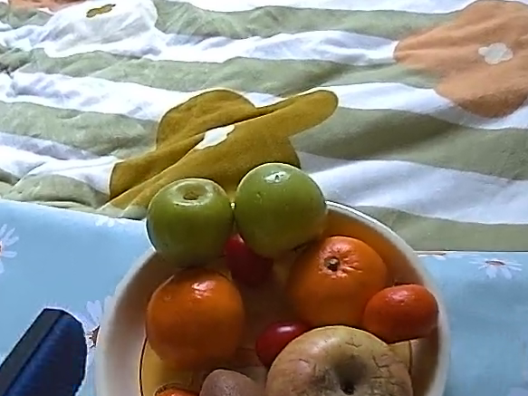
(1) If you slide a sheet of paper up over the printed photo from its bottom edge, which of the green apple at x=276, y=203 or the small red fruit at x=251, y=269 gets hidden first?
A. the green apple
B. the small red fruit
Solution: B. the small red fruit
(2) If this photo were rotated a quarter turn anticlockwise, which part would the fruit bowl at x=125, y=367 end up in, bottom or top?
A. top
B. bottom
Solution: B. bottom
